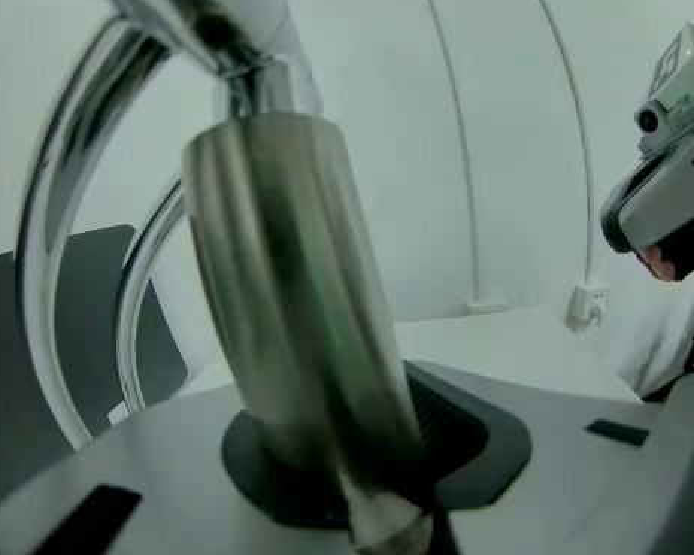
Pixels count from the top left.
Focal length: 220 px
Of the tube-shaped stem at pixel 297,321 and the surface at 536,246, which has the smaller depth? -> The tube-shaped stem at pixel 297,321.
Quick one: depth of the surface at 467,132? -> 0.354 m.
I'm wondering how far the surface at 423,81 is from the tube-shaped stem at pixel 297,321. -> 0.523 m.
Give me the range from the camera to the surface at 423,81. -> 0.341 m.
